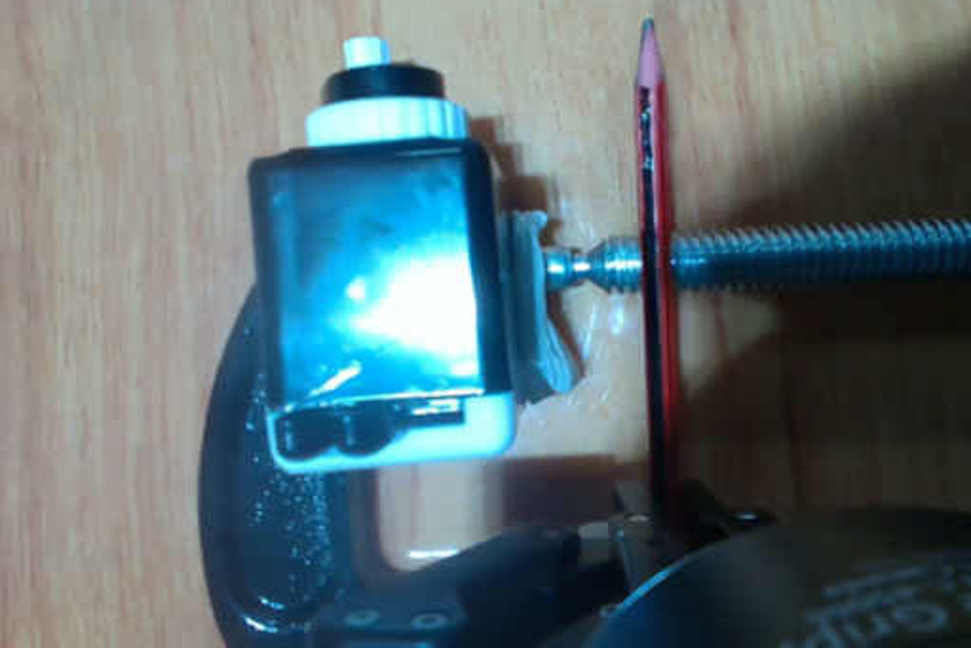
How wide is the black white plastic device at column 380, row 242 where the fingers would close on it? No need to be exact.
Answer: 4 cm
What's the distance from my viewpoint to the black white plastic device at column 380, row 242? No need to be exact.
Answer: 15 cm
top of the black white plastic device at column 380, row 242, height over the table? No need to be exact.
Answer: 9 cm
